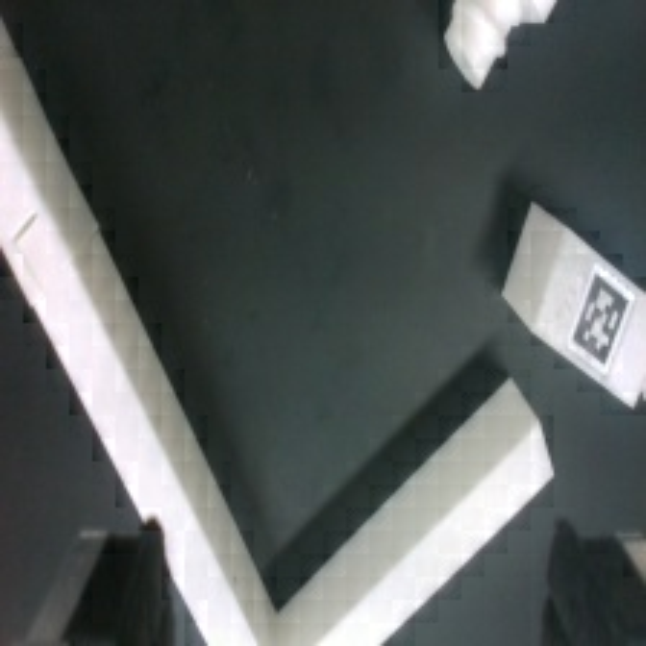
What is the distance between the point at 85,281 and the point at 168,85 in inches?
2.29

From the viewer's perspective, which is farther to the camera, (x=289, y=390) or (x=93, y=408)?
(x=289, y=390)

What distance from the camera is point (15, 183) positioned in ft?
0.57

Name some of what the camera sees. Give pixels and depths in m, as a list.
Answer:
- tagged leg [586, 298]: 0.211 m

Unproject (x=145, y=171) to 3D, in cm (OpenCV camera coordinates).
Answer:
(-8.1, -3.7, 20.4)

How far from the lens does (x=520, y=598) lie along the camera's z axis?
0.28 meters

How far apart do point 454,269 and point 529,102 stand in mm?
56

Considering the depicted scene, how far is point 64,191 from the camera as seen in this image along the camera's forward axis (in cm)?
19.0

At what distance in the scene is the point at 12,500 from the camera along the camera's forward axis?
0.752ft

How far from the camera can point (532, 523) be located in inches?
10.51

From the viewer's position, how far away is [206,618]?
21.9 cm

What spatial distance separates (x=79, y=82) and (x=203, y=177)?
5.4 centimetres

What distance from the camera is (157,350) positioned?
8.59 inches

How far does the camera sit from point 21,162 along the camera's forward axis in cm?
17.6

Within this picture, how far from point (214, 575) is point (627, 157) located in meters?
0.23

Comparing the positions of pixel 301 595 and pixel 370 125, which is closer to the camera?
pixel 370 125

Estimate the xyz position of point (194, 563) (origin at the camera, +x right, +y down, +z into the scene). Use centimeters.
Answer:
(-6.2, 6.5, 21.3)
